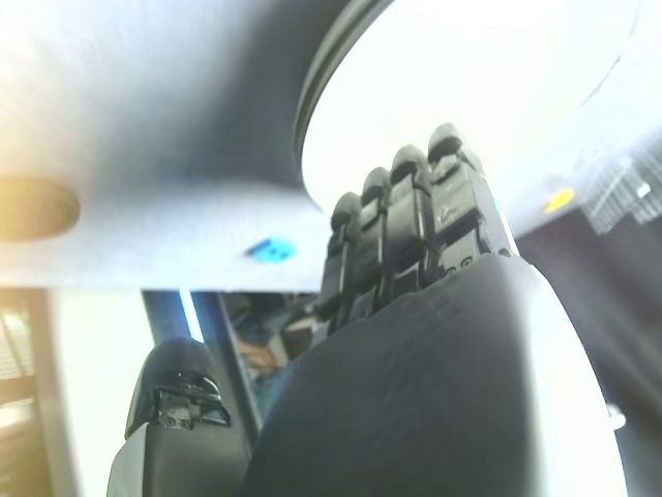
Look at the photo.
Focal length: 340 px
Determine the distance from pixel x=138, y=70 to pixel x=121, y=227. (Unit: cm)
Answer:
About 11.1 cm
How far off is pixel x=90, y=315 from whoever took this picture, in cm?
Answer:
About 48.0 cm
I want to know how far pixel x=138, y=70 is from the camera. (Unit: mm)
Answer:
About 128 mm
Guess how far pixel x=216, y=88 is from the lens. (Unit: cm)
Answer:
About 14.9 cm
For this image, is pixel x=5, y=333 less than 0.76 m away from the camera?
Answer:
Yes
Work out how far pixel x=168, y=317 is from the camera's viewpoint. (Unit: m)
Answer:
About 0.533 m
